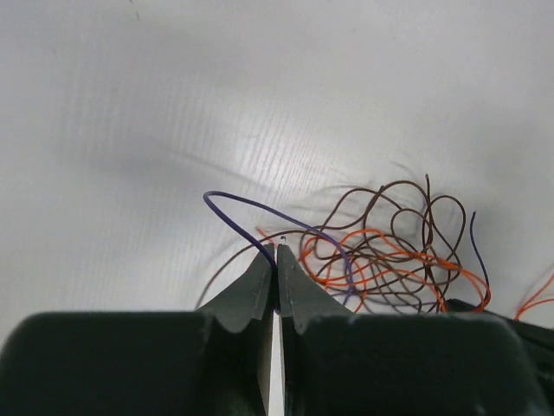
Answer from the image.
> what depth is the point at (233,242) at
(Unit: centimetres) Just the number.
23.6
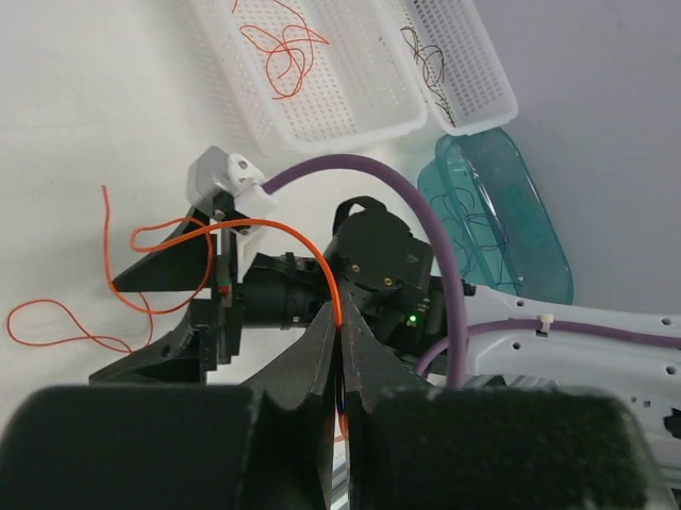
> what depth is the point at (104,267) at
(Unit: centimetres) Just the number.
41.5
